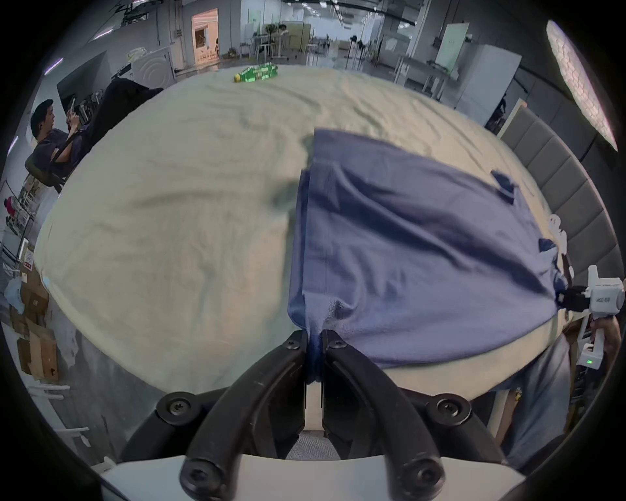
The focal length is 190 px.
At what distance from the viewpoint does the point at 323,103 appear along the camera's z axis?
12.22 inches

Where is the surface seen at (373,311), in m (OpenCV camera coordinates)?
(0.050, 0.050, 0.143)

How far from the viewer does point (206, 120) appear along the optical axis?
0.832 ft

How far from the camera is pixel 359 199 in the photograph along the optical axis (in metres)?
0.180

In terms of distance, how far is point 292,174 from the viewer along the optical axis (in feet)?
0.641

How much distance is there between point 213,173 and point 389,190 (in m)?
0.205

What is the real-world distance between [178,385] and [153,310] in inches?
2.62

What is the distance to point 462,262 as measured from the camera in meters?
0.174

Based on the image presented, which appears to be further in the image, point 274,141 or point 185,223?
point 274,141

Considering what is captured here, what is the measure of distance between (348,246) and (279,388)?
5.04 inches

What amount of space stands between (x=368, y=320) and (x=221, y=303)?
0.117m

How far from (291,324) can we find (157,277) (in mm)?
128

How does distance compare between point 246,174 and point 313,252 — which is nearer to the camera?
point 313,252

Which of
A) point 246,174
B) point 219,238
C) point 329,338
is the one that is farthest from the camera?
point 246,174

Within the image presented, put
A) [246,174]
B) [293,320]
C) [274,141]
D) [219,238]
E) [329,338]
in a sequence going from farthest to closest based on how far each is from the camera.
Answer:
[274,141]
[246,174]
[219,238]
[293,320]
[329,338]

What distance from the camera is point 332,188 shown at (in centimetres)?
18.1

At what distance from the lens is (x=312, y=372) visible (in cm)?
8.7

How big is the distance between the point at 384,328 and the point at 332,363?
0.268ft

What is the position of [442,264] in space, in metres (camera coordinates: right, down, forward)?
(0.143, 0.014, 0.173)

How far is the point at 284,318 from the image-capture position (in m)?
0.134

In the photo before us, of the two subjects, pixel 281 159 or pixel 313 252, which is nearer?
pixel 313 252

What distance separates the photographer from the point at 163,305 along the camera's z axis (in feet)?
0.392

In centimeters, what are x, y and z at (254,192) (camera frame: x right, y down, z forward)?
(-5.9, -6.0, 17.8)
